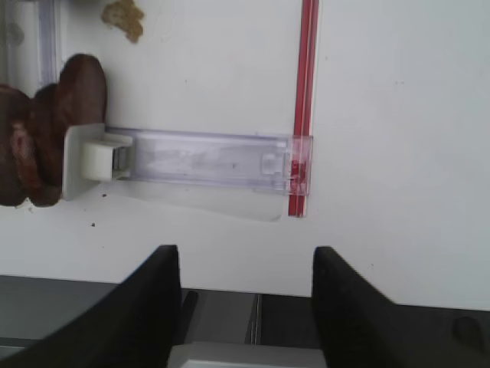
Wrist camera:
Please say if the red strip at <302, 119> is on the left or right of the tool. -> right
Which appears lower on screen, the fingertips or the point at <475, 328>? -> the point at <475, 328>
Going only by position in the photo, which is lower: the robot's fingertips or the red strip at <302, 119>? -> the robot's fingertips
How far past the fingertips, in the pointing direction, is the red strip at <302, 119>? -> about 5.4 in
